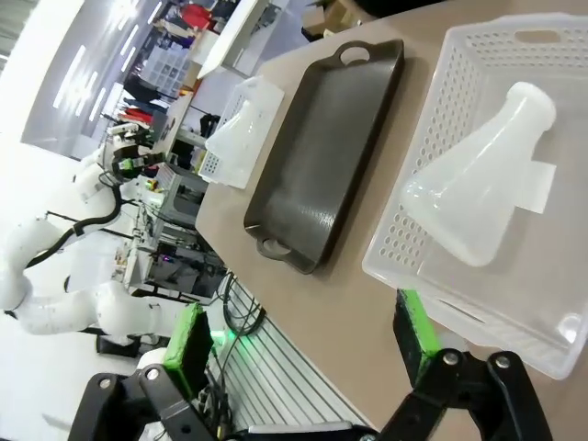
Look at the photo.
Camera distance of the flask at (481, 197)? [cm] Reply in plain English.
The flask at (481, 197) is at a depth of 23.1 cm.

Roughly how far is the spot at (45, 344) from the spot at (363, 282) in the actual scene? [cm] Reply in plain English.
The straight-line distance between the spot at (45, 344) and the spot at (363, 282) is 371.4 cm.

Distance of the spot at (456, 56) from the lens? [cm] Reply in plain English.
The spot at (456, 56) is at a depth of 30.5 cm.

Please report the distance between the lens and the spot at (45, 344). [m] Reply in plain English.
From where the picture was taken, the spot at (45, 344) is about 2.664 m away.

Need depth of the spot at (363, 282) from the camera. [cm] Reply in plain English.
The camera is separated from the spot at (363, 282) by 41.5 cm.

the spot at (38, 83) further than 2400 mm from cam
Yes

